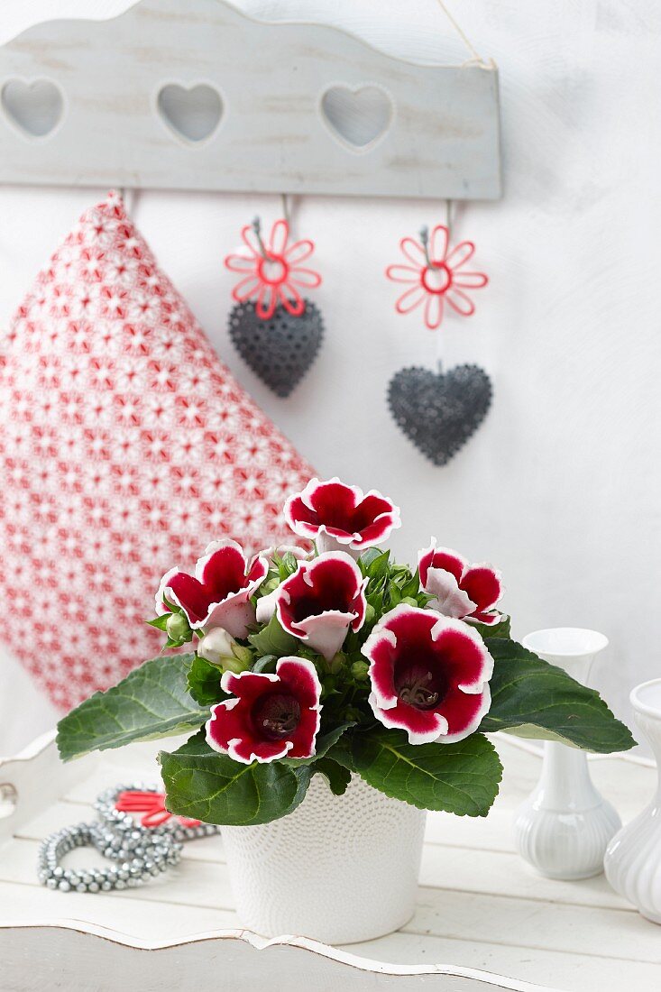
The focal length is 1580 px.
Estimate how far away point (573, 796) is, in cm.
101.3
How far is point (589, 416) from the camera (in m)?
1.271
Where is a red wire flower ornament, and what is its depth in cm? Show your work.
Position in the image: (436, 276)
Opposite edges: (424, 227), (439, 326)
Size in the image = sqrt((439 - 424)**2 + (326 - 227)**2) = 100 px
True size ~ 8.1 cm
Distance = focal length * true size / size in the image = 1580 * 8.1 / 100 = 128.0 cm
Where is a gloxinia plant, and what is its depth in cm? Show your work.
Position in the image: (335, 674)
Opposite edges: (61, 721), (590, 690)
Size in the image = sqrt((590 - 61)**2 + (721 - 690)**2) = 530 px
True size ~ 30.2 cm
Distance = focal length * true size / size in the image = 1580 * 30.2 / 530 = 90.0 cm
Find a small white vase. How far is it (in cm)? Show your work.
Position in the image: (565, 780)
Opposite edges: (564, 877), (568, 627)
Size in the image = sqrt((568 - 564)**2 + (877 - 627)**2) = 250 px
True size ~ 16.1 cm
Distance = focal length * true size / size in the image = 1580 * 16.1 / 250 = 101.8 cm
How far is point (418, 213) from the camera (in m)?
1.278
